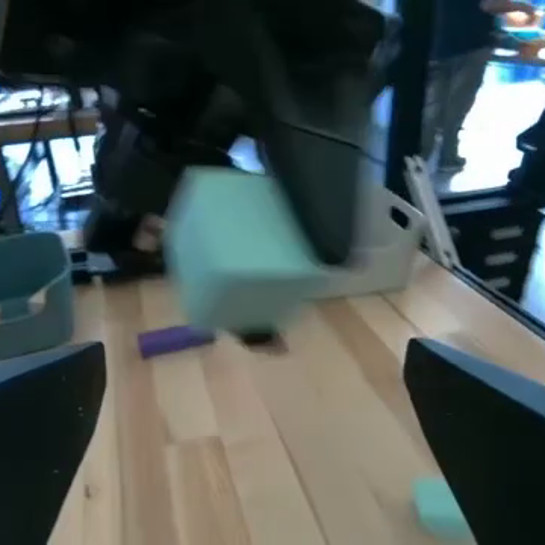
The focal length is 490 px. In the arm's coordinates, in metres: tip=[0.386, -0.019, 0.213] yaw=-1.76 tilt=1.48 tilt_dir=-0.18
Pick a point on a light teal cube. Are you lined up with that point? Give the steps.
Light teal cube: at (246, 273)
Where the gripper would land, going straight down: (254, 363)
Gap right in the image ≈ -0.001 m
Gap up in the image ≈ 0.004 m
Image right, in the arm's axes = (cos(yaw), sin(yaw)) = (cos(-1.76), sin(-1.76)) = (-0.188, -0.982)
Image up, in the arm's axes = (-sin(yaw), cos(yaw)) = (0.982, -0.188)
Move = gap right × image right + gap up × image up = -0.001 × (-0.188, -0.982) + 0.004 × (0.982, -0.188) = (0.004, 0.000) m
Goal = tip + move = (0.386, -0.019) + (0.004, 0.000) = (0.390, -0.019) m
Distance to move = √(0.004² + 0.000²) = 0.004 m
Lined up (within 0.02 m)? 0.004 < 0.02, so yes
